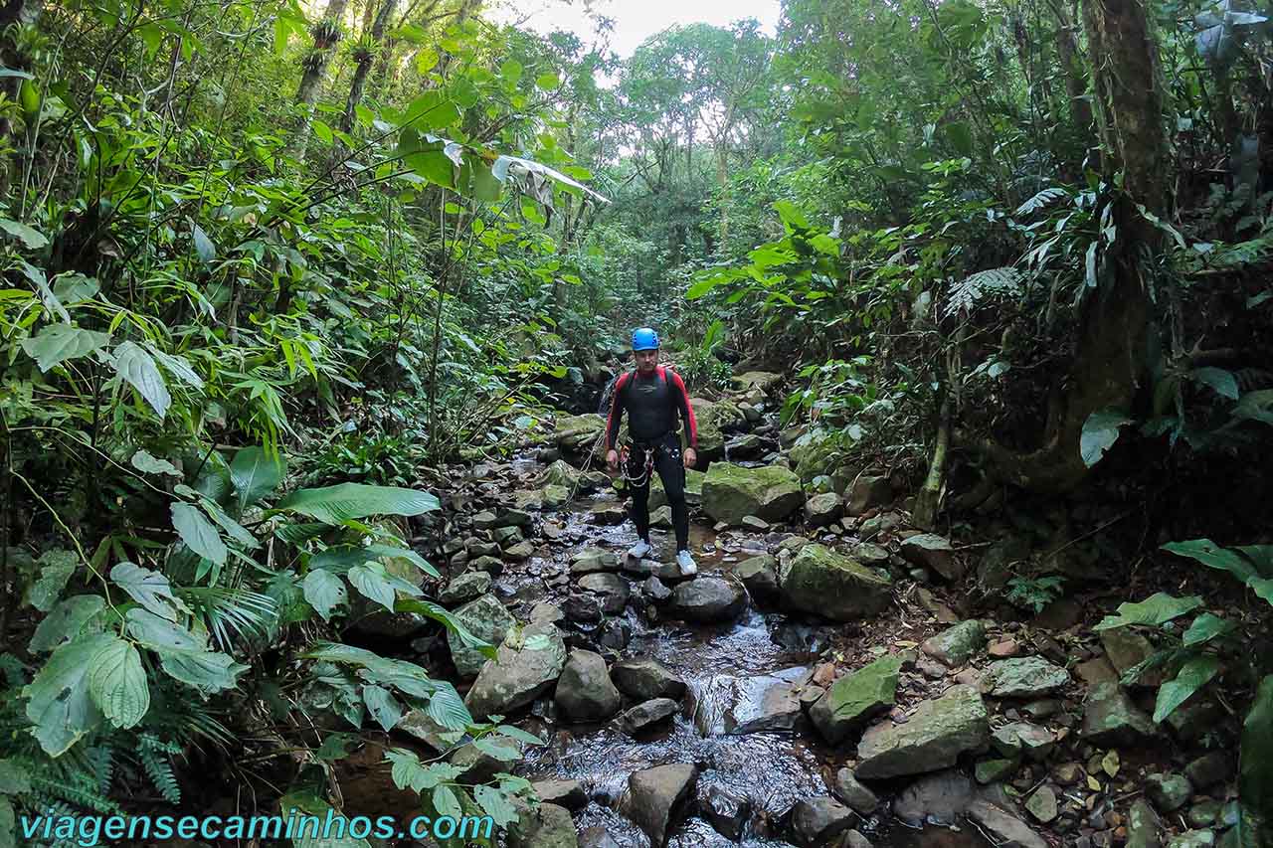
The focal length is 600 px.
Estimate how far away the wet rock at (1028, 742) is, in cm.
285.5
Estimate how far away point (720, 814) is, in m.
2.840
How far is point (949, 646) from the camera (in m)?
3.510
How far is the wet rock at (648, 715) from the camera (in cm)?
340.4
